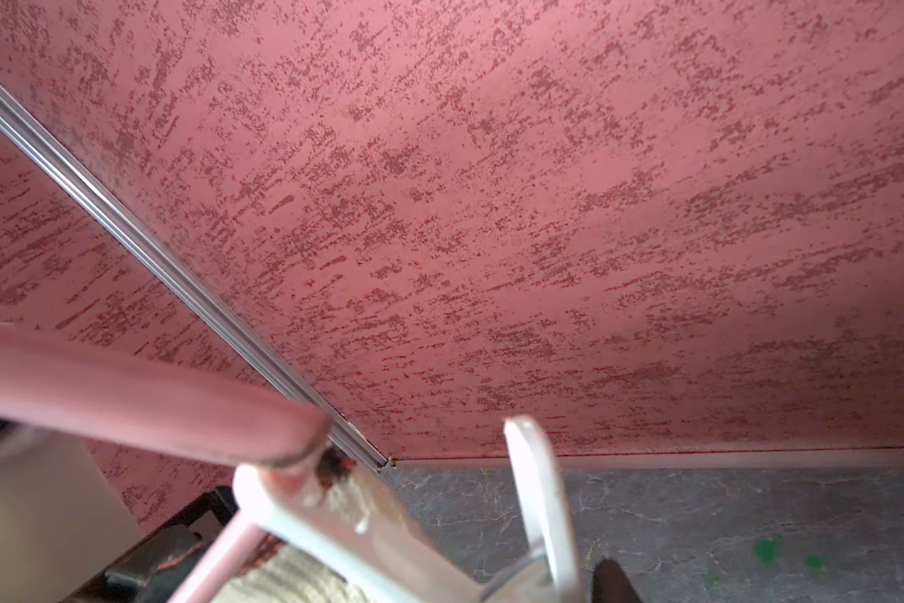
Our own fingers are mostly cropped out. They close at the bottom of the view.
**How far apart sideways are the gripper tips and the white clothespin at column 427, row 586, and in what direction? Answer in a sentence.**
The left/right displacement of the white clothespin at column 427, row 586 relative to the tool tip is 0.6 inches left.

